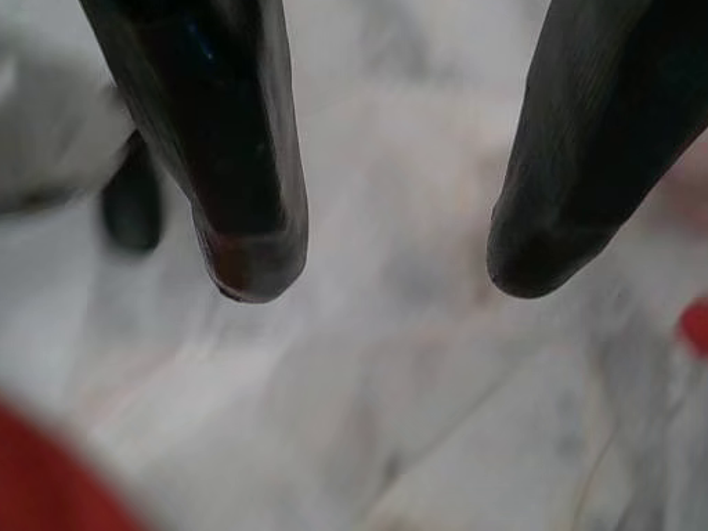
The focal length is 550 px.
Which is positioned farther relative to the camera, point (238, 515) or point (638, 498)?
point (638, 498)

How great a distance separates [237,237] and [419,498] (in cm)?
62.6

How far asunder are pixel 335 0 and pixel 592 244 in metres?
0.67

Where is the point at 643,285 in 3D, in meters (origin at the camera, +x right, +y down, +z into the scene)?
(0.412, 0.029, 0.773)

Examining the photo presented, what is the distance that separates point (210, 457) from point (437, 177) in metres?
0.41

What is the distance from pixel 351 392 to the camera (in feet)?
2.04

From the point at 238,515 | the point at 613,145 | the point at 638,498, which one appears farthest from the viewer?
the point at 638,498

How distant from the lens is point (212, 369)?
0.60 meters

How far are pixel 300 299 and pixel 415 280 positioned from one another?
0.14 metres

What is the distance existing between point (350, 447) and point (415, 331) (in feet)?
0.50

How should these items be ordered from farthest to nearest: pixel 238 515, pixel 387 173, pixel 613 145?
pixel 387 173 → pixel 238 515 → pixel 613 145

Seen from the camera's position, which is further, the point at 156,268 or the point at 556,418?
the point at 556,418

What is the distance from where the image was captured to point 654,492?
73.7 cm

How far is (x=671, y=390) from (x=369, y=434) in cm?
45.5

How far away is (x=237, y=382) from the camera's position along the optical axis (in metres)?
0.60

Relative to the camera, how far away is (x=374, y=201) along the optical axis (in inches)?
25.53

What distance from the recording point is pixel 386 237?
64.8 centimetres

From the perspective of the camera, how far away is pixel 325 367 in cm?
62.0

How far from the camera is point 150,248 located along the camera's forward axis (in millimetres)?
594

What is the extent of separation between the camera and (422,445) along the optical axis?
63.4 cm

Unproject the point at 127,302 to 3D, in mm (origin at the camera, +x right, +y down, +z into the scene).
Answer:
(-243, 40, 587)

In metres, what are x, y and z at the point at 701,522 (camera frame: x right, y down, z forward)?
(0.493, 0.363, 0.757)

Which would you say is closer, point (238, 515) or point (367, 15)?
point (238, 515)
